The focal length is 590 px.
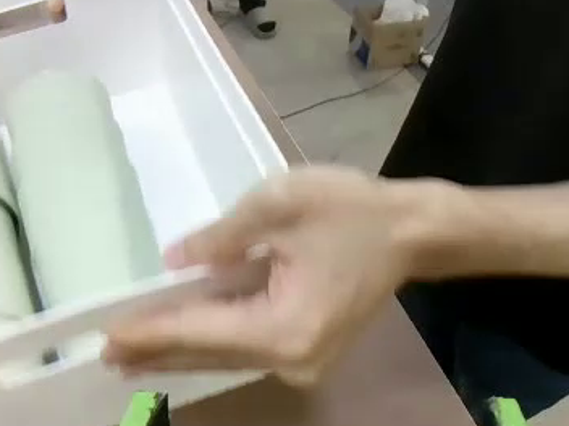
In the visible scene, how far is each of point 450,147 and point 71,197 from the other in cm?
36.0

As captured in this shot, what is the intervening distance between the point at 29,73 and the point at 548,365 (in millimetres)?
585

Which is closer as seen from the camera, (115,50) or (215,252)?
(215,252)

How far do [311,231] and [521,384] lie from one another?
46.1cm

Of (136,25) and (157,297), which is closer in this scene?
(157,297)

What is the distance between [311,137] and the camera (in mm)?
2149

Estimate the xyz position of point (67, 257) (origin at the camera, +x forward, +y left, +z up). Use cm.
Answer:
(30.8, 12.1, -2.4)

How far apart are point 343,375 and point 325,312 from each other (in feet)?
0.909

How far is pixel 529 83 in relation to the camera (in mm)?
421

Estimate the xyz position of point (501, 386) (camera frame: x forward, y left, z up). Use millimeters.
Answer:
(607, -247, -196)

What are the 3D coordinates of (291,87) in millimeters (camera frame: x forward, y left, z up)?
(2376, -30, 522)

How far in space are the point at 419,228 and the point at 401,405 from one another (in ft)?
0.904

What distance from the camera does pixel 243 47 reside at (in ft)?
8.477

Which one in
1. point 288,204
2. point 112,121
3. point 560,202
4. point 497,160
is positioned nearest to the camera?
point 288,204

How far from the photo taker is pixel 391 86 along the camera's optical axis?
7.927 feet

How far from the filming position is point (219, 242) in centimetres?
24.7

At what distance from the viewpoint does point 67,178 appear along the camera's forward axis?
1.131 ft

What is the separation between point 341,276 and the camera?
24.7 centimetres

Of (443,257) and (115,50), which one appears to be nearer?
(443,257)

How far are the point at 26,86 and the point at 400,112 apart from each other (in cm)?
202.3

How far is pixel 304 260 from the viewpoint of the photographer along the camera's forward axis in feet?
0.807

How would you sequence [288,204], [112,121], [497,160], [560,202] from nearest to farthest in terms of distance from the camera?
[288,204] < [560,202] < [112,121] < [497,160]

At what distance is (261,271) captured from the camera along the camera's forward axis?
262mm
